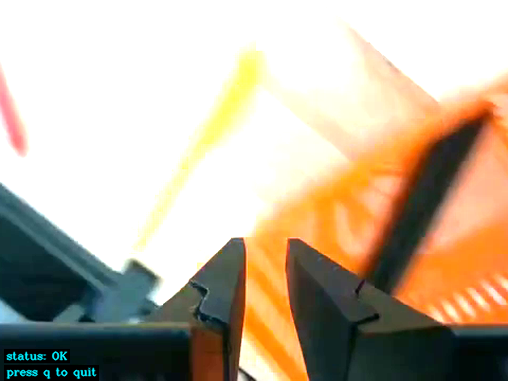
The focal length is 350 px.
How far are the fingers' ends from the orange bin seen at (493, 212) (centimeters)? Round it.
Roughly 12 centimeters
